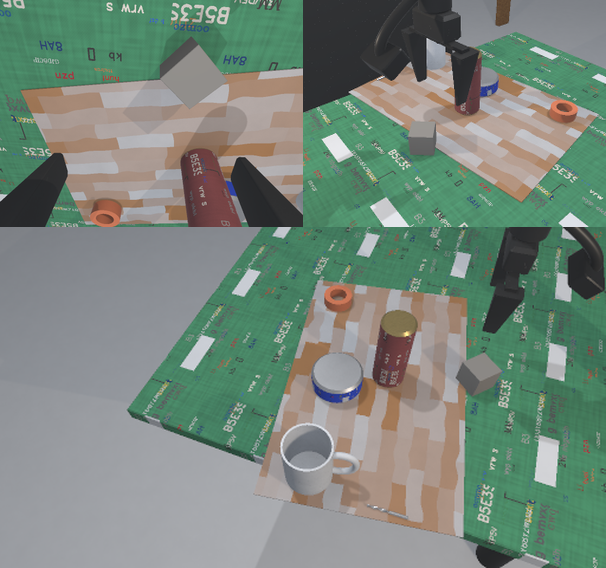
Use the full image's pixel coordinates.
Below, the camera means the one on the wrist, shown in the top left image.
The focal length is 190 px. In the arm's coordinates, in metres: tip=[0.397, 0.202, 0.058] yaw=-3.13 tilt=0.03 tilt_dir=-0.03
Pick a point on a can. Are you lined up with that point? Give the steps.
Can: at (206, 191)
Where the gripper would land: (154, 79)
Gap right in the image ≈ 0.061 m
Gap up in the image ≈ -0.097 m
Image right, in the arm's axes = (cos(yaw), sin(yaw)) = (cos(-3.13), sin(-3.13)) = (-1.000, -0.012)
Image up, in the arm's axes = (-sin(yaw), cos(yaw)) = (0.012, -1.000)
Move = gap right × image right + gap up × image up = 0.061 × (-1.000, -0.012) + (-0.097) × (0.012, -1.000) = (-0.062, 0.096) m
New position = tip + move = (0.397, 0.202) + (-0.062, 0.096) = (0.335, 0.298) m
Length of the move = √((-0.062)² + 0.096²) = 0.114 m
Lined up (within 0.02 m)? 0.114 ≥ 0.02, so no
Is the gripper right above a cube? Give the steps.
Cube: at (190, 73)
Where the gripper would land: (154, 79)
Gap right in the image ≈ 0.032 m
Gap up in the image ≈ 0.023 m
Image right, in the arm's axes = (cos(yaw), sin(yaw)) = (cos(-3.13), sin(-3.13)) = (-1.000, -0.012)
Image up, in the arm's axes = (-sin(yaw), cos(yaw)) = (0.012, -1.000)
Move = gap right × image right + gap up × image up = 0.032 × (-1.000, -0.012) + 0.023 × (0.012, -1.000) = (-0.032, -0.023) m
New position = tip + move = (0.397, 0.202) + (-0.032, -0.023) = (0.365, 0.179) m
Length of the move = √((-0.032)² + (-0.023)²) = 0.039 m
Lined up (within 0.02 m)? 0.039 ≥ 0.02, so no
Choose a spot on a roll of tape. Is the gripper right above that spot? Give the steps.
Roll of tape: at (107, 209)
Where the gripper would land: (154, 79)
Gap right in the image ≈ -0.073 m
Gap up in the image ≈ -0.230 m
Image right, in the arm's axes = (cos(yaw), sin(yaw)) = (cos(-3.13), sin(-3.13)) = (-1.000, -0.012)
Image up, in the arm's axes = (-sin(yaw), cos(yaw)) = (0.012, -1.000)
Move = gap right × image right + gap up × image up = -0.073 × (-1.000, -0.012) + (-0.230) × (0.012, -1.000) = (0.070, 0.231) m
New position = tip + move = (0.397, 0.202) + (0.070, 0.231) = (0.467, 0.433) m
Length of the move = √(0.070² + 0.231²) = 0.241 m
Lined up (within 0.02 m)? 0.241 ≥ 0.02, so no
